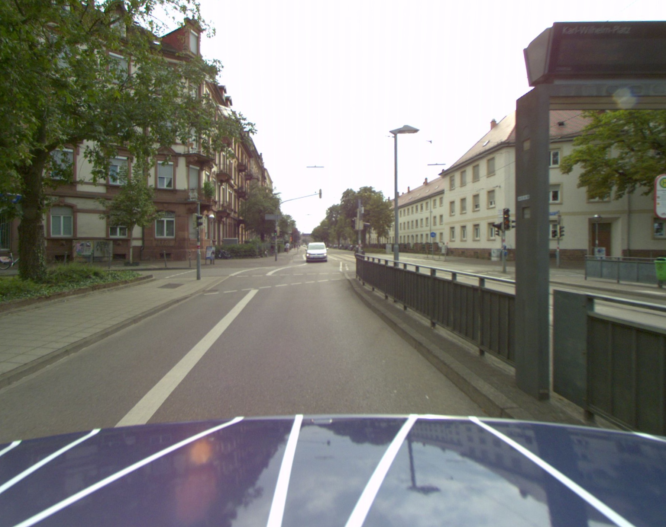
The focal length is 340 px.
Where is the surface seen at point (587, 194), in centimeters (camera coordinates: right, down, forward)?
(2020, -564, 2940)

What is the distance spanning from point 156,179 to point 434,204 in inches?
1936

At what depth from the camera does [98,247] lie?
71.0 feet

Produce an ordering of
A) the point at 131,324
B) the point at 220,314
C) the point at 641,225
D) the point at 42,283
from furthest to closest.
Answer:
the point at 641,225
the point at 42,283
the point at 220,314
the point at 131,324

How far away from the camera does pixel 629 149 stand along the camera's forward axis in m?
25.4

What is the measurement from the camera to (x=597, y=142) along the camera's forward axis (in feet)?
94.9

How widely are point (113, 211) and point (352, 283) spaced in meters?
15.5

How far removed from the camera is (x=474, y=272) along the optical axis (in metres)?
19.4

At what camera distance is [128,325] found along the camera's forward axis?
6.59m

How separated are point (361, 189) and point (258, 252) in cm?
4167

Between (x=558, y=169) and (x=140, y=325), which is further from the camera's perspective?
(x=558, y=169)

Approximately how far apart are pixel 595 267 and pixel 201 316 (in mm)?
15152

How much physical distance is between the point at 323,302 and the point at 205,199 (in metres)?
21.1

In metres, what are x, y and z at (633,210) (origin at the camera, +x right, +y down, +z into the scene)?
(22.85, -4.22, 28.51)

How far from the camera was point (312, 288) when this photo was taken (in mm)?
12494

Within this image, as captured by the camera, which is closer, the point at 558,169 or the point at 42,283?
the point at 42,283

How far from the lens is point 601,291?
11.9m

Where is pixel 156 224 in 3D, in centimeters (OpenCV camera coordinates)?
(-1341, -291, 2401)

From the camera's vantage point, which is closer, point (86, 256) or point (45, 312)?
point (45, 312)

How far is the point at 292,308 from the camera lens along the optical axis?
8.78 metres

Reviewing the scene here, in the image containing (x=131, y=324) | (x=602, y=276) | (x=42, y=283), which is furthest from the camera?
(x=602, y=276)

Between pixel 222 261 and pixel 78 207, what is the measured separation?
1045 centimetres

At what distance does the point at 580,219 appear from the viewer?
29699 millimetres
